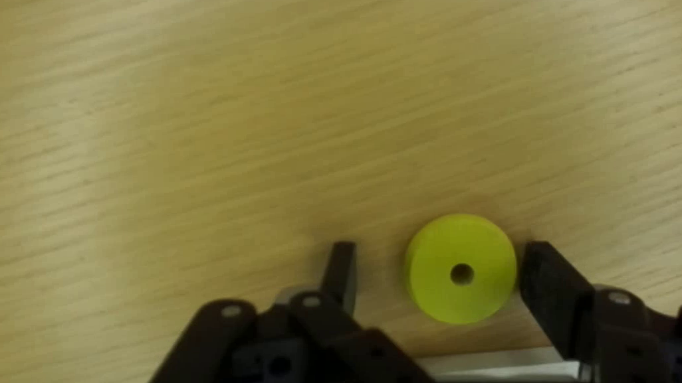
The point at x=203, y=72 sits 5.9 inches from the camera.
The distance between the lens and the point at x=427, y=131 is 6.1 inches.
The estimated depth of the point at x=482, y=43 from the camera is 5.9 inches.
